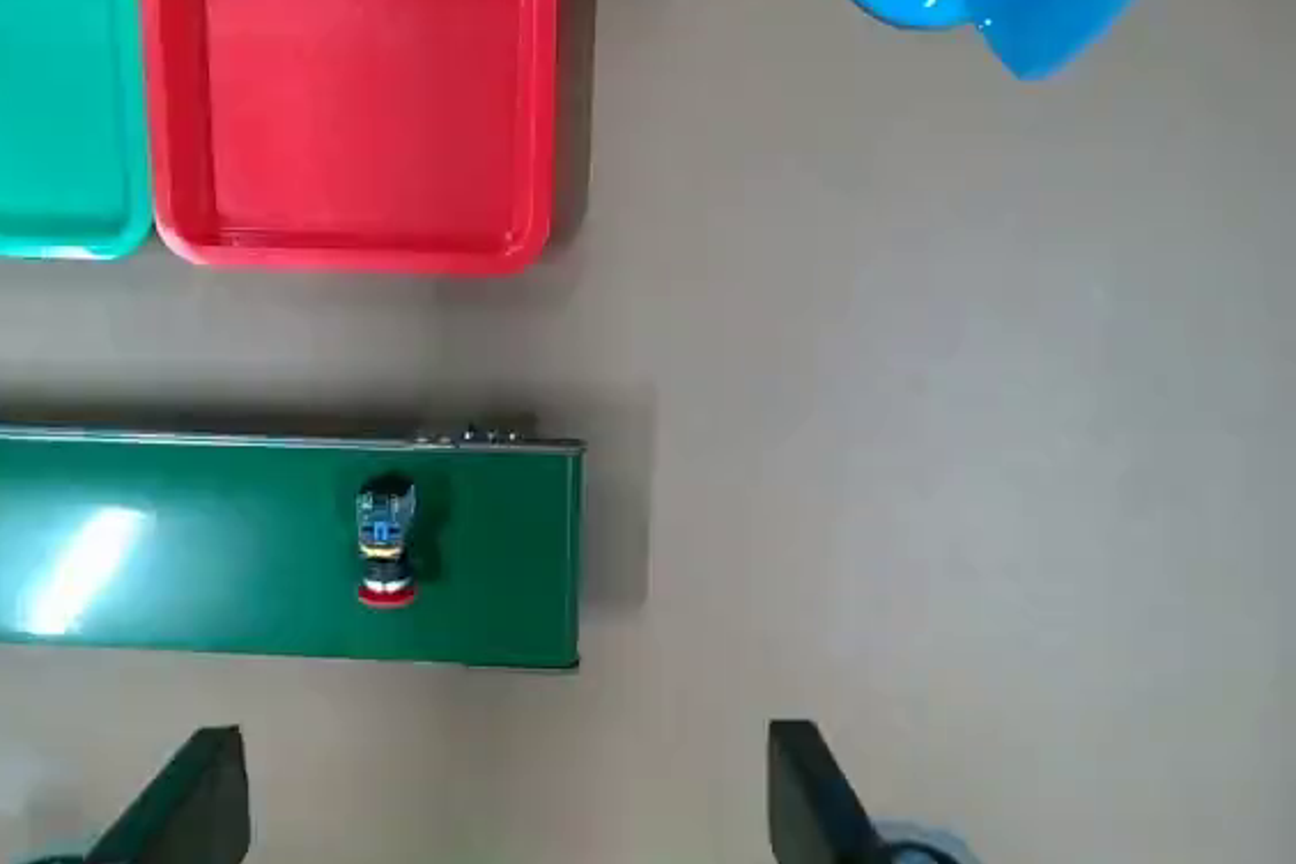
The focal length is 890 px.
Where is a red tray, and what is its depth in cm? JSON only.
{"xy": [348, 14], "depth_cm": 57.6}
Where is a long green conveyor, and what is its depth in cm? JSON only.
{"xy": [210, 543], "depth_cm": 59.4}
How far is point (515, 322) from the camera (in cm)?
62.2
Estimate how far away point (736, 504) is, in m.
0.645
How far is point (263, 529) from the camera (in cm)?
59.0
